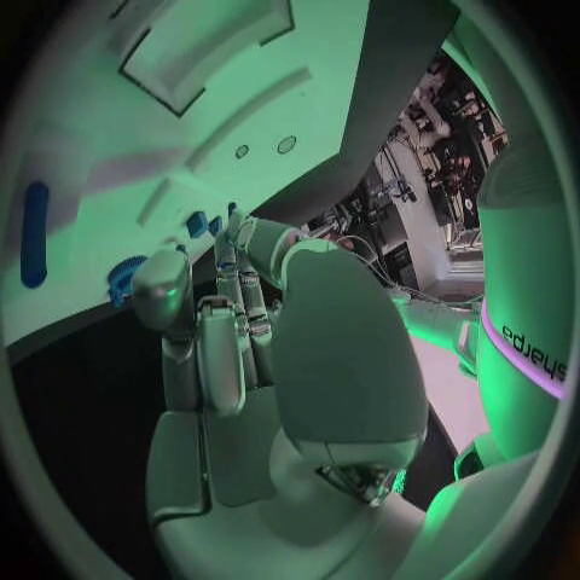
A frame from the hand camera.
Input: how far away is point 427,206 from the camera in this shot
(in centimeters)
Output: Roughly 201.7 cm from the viewpoint.
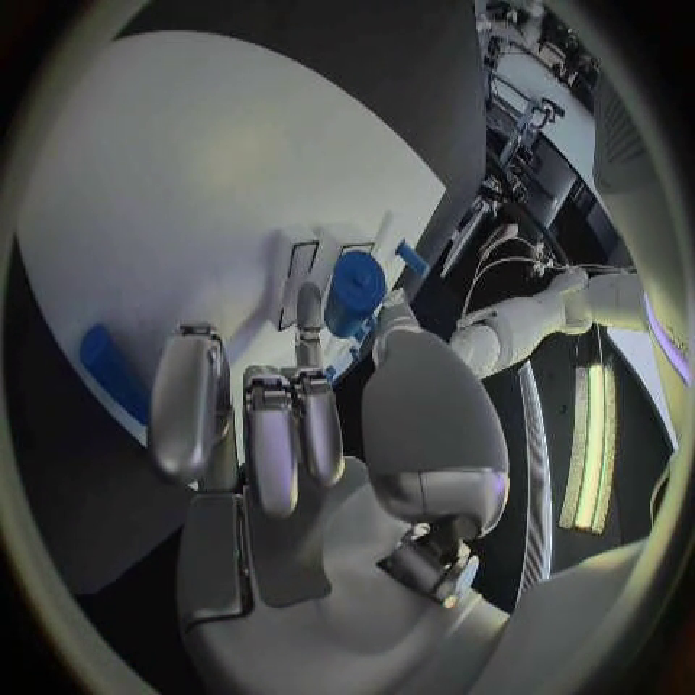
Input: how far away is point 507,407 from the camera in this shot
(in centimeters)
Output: Roughly 165.9 cm from the viewpoint.
